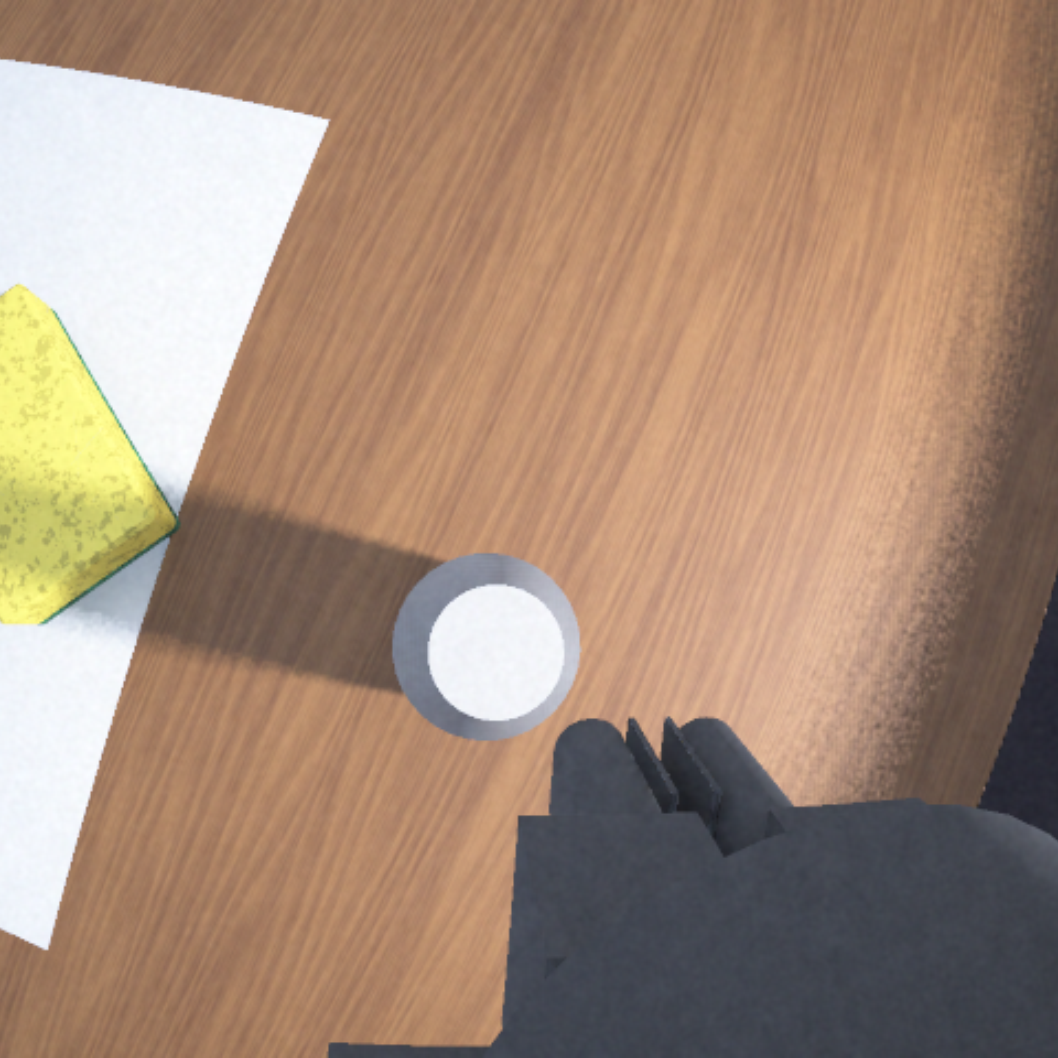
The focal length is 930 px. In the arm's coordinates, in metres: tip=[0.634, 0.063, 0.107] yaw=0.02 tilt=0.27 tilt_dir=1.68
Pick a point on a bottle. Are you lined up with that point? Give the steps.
Bottle: pixel (486, 646)
Going straight down, the gripper lands at: (537, 695)
Gap right in the image ≈ -0.027 m
Gap up in the image ≈ 0.022 m
Image right, in the arm's axes = (cos(yaw), sin(yaw)) = (cos(0.02), sin(0.02)) = (1.000, 0.020)
Image up, in the arm's axes = (-sin(yaw), cos(yaw)) = (-0.020, 1.000)
Move = gap right × image right + gap up × image up = -0.027 × (1.000, 0.020) + 0.022 × (-0.020, 1.000) = (-0.027, 0.021) m
Target = tip + move = (0.634, 0.063) + (-0.027, 0.021) = (0.607, 0.084) m
Length of the move = √((-0.027)² + 0.021²) = 0.034 m
Lined up (within 0.02 m)? 0.034 ≥ 0.02, so no
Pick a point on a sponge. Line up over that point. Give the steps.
Sponge: pixel (27, 459)
Going straight down, the gripper lands at: (537, 695)
Gap right in the image ≈ -0.188 m
Gap up in the image ≈ 0.081 m
Image right, in the arm's axes = (cos(yaw), sin(yaw)) = (cos(0.02), sin(0.02)) = (1.000, 0.020)
Image up, in the arm's axes = (-sin(yaw), cos(yaw)) = (-0.020, 1.000)
Move = gap right × image right + gap up × image up = -0.188 × (1.000, 0.020) + 0.081 × (-0.020, 1.000) = (-0.190, 0.077) m
Target = tip + move = (0.634, 0.063) + (-0.190, 0.077) = (0.444, 0.140) m
Length of the move = √((-0.190)² + 0.077²) = 0.205 m
Already lined up (within 0.02 m)? 0.205 ≥ 0.02, so no
